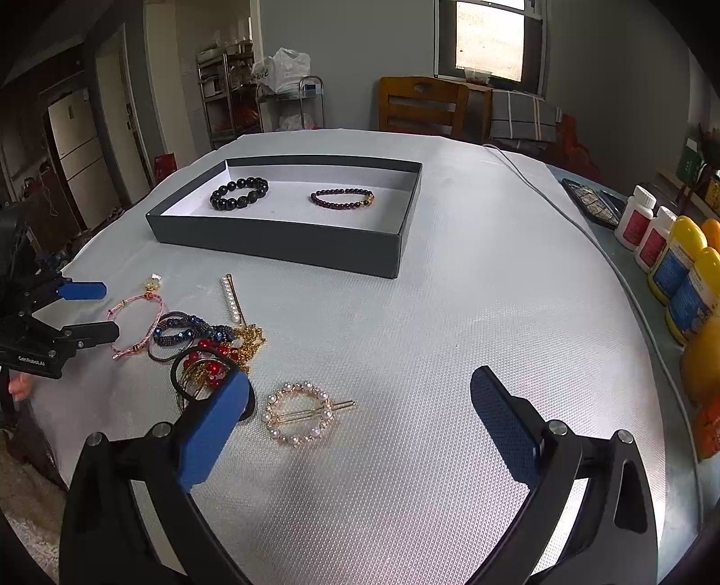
1. Need depth of the pearl bar clip at (x=231, y=298) from the camera. Spell it out.
twenty centimetres
2. Need depth of the round pearl hair clip at (x=298, y=414) from the camera. Spell it out.
fourteen centimetres
3. Need depth of the surface at (x=199, y=185) from the camera. Spell it out.
thirty-two centimetres
